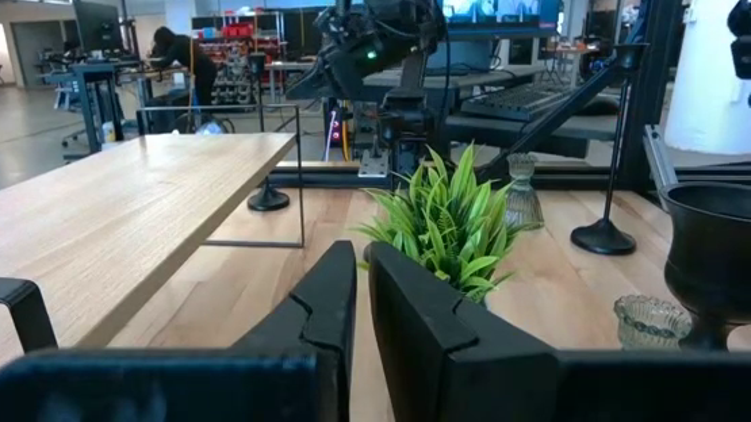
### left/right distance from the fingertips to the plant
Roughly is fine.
0.07 m right.

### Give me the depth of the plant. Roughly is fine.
0.29 m.

